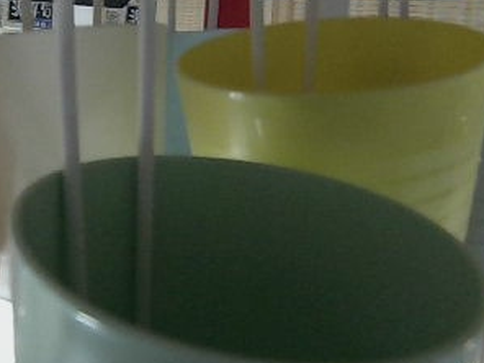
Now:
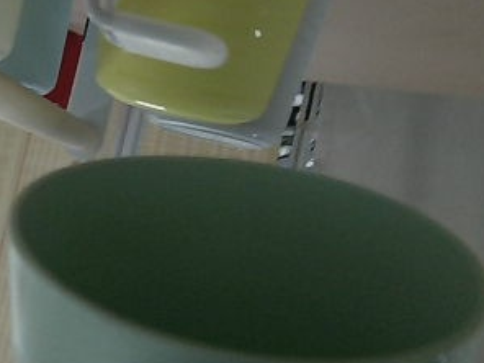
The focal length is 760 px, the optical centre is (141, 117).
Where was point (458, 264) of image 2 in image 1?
on the gripper
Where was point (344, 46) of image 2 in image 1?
out of view
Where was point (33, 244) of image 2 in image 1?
on the gripper
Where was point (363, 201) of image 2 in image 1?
on the gripper
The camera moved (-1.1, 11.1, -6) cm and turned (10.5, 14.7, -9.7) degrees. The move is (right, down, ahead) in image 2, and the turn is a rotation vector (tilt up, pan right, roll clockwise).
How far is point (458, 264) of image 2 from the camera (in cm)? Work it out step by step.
Match in image 1: it moves with the camera, so can't triangulate
Estimated depth ≈ 12.8 cm
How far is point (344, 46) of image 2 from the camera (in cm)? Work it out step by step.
Match in image 1: out of view, so can't triangulate
Estimated depth ≈ 74.6 cm
